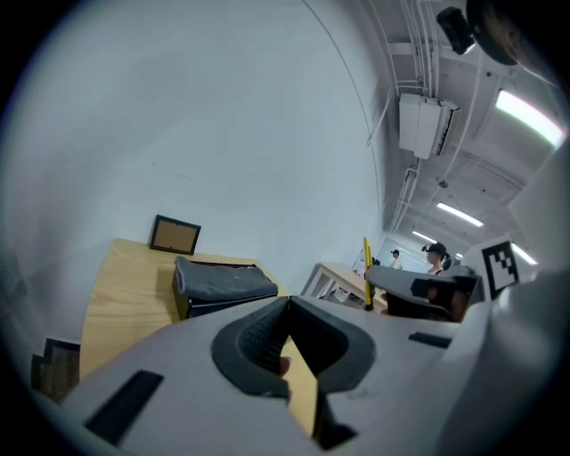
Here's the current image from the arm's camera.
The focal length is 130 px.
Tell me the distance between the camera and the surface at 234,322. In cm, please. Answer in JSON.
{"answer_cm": 6.4}
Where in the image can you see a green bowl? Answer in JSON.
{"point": null}
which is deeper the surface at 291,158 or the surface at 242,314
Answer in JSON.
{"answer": "surface at 291,158"}
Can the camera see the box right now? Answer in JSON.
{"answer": true}
